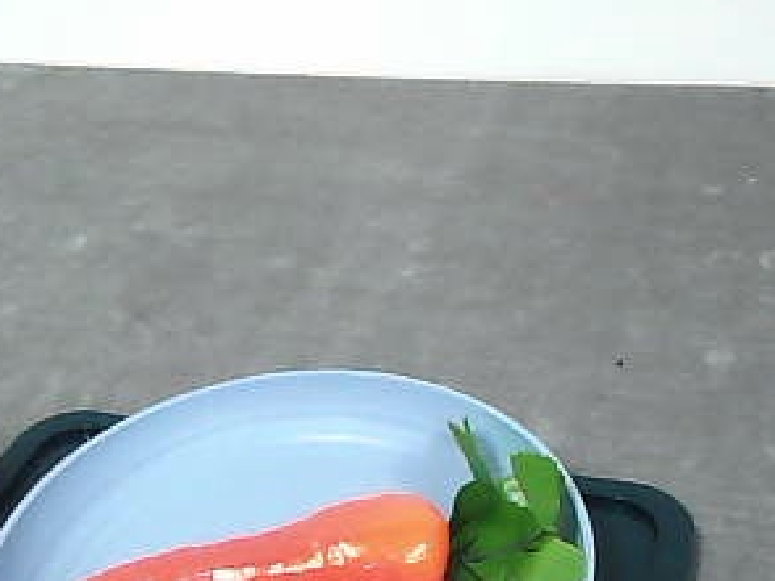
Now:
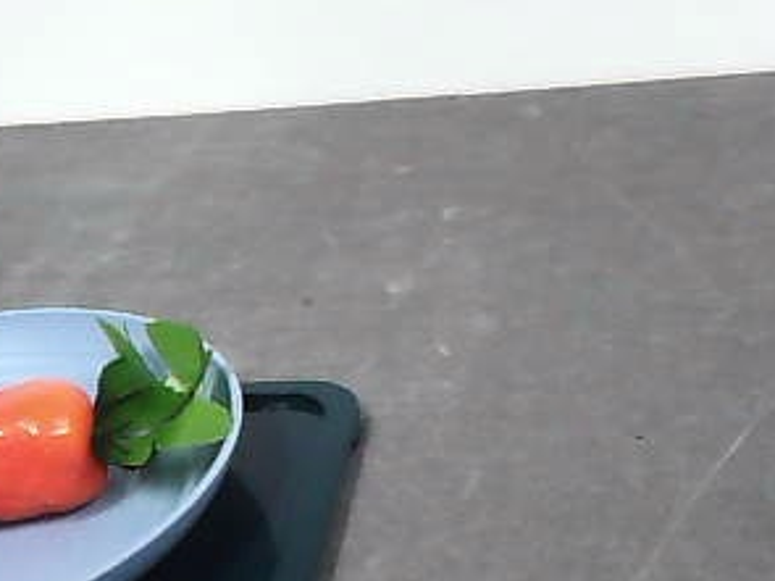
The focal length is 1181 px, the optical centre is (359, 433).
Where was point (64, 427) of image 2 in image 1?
[422, 551]
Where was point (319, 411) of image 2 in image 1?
[652, 528]
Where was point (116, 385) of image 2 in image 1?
[470, 508]
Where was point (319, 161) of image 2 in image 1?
[619, 167]
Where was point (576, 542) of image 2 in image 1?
out of view
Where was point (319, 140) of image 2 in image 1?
[617, 136]
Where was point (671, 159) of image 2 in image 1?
out of view
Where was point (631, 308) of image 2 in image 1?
out of view
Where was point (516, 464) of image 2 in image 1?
out of view
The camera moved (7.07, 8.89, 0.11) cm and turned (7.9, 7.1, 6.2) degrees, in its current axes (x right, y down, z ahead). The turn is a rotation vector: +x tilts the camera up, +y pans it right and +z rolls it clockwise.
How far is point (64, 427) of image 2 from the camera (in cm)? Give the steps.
In image 1: (422, 551)
Lens distortion: small
With the camera's turn undone = (422, 551) rotated by (-7.9, -7.1, -6.2) degrees = (297, 719)
Disparity in y = 719 - 427 = 292 px
Pixels from centre = 719 - 433 = 286 px
Depth = (focal length * move down - pixels from centre * move ahead) / disparity = (1181 * 8.89 - 286 * 0.11) / 292 = (10499.09 - 31.46) / 292 = 10467.63 / 292 = 35.8 cm
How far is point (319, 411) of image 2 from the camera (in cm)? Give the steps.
In image 1: (652, 528)
Lens distortion: small
With the camera's turn undone = (652, 528) rotated by (-7.9, -7.1, -6.2) degrees = (522, 666)
Disparity in y = 666 - 411 = 255 px
Pixels from centre = 666 - 433 = 233 px
Depth = (focal length * move down - pixels from centre * move ahead) / disparity = (1181 * 8.89 - 233 * 0.11) / 255 = (10499.09 - 25.63) / 255 = 10473.46 / 255 = 41.1 cm
